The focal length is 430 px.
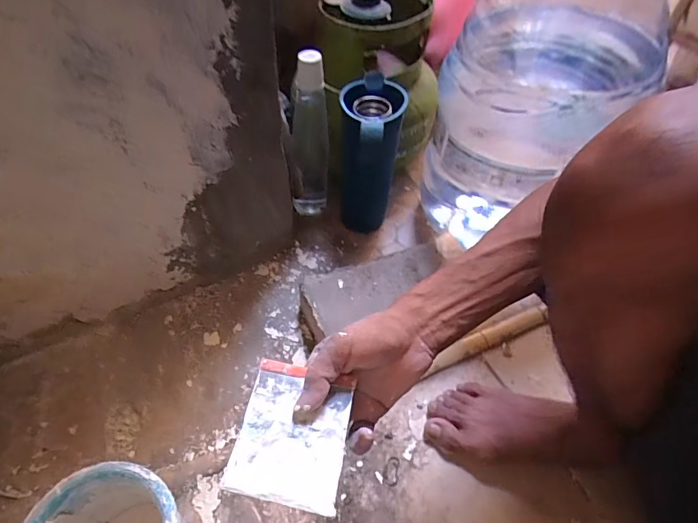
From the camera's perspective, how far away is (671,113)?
0.205m

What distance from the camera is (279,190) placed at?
625 mm

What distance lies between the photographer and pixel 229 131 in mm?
488

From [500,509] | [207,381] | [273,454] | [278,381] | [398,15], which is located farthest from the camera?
[398,15]

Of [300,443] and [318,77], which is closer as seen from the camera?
[300,443]

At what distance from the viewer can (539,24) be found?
0.586 meters

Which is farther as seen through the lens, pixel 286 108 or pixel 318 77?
pixel 286 108

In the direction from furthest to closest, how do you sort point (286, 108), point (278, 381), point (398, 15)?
1. point (286, 108)
2. point (398, 15)
3. point (278, 381)

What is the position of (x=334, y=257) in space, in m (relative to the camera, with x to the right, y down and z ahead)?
(-0.026, -0.007, 0.710)

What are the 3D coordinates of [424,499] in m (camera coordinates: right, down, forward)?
(0.084, 0.273, 0.502)

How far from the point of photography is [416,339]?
35.6 cm

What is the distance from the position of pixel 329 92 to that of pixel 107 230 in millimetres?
390

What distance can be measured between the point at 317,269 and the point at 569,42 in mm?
481

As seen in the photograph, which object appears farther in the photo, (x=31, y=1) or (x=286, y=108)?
(x=286, y=108)

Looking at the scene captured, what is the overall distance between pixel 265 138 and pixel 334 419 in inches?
13.87

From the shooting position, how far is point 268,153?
548mm

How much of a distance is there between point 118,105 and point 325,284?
13.12 inches

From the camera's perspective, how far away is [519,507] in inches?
19.88

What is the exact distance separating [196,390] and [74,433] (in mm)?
158

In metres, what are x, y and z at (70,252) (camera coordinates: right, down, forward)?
(-0.345, -0.011, 0.497)

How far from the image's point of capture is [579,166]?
23.3cm

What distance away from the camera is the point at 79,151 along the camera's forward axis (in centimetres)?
41.5

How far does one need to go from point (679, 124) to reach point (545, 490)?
0.456 metres
